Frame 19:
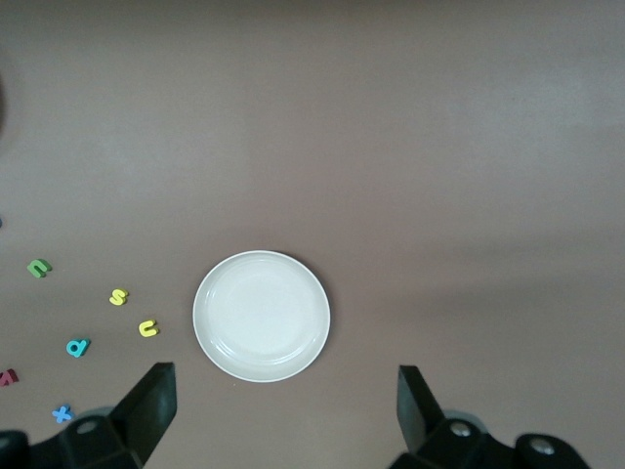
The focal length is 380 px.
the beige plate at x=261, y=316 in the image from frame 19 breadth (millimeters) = 199
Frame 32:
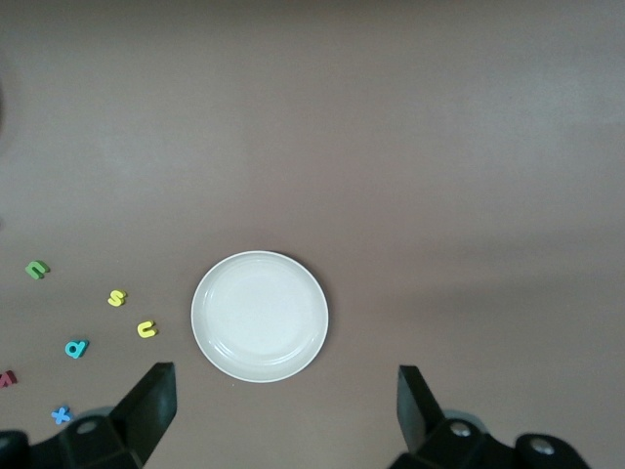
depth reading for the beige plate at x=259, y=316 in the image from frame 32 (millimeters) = 562
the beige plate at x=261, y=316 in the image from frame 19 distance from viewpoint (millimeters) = 562
